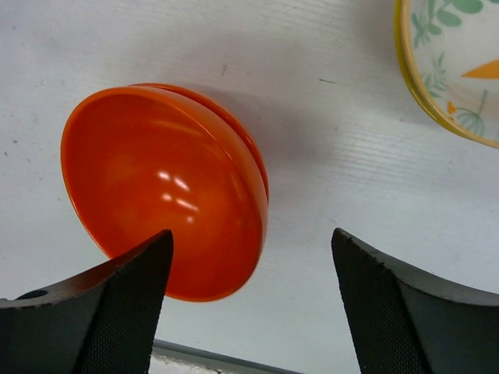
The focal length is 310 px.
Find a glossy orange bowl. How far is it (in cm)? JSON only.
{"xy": [157, 159], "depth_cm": 16.5}
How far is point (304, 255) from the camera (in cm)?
23.9
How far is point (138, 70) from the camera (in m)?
0.192
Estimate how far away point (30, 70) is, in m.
0.200
